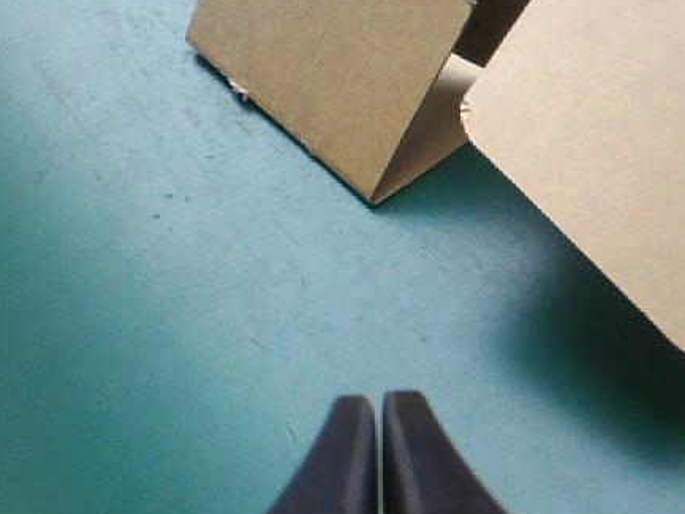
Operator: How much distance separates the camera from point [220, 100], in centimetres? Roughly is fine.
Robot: 43 centimetres
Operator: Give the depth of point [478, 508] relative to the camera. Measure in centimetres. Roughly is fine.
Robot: 8 centimetres
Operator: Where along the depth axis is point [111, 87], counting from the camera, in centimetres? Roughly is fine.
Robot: 46 centimetres
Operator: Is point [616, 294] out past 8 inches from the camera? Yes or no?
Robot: yes
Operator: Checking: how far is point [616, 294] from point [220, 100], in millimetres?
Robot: 237 millimetres
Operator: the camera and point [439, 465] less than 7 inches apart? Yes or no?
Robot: yes
